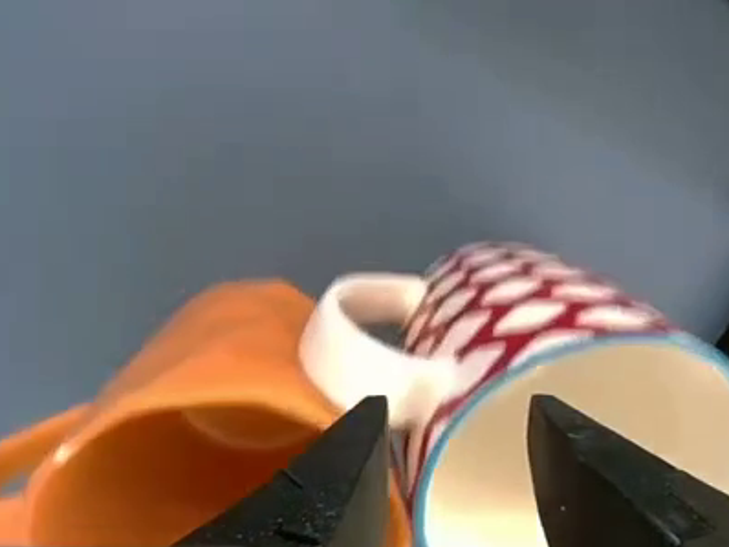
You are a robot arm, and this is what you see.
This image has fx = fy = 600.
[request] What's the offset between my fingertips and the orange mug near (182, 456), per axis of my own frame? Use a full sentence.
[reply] The three-part move needed to put the fingertips on the orange mug near (182, 456) is 0.094 metres left, 0.059 metres down and 0.085 metres forward.
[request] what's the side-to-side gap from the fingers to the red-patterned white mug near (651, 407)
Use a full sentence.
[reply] Centering the tool tip on the red-patterned white mug near (651, 407) calls for a sideways translation of 0.047 metres right.
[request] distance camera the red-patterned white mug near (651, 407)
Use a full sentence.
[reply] By my estimate, the red-patterned white mug near (651, 407) is 0.149 metres from the camera.
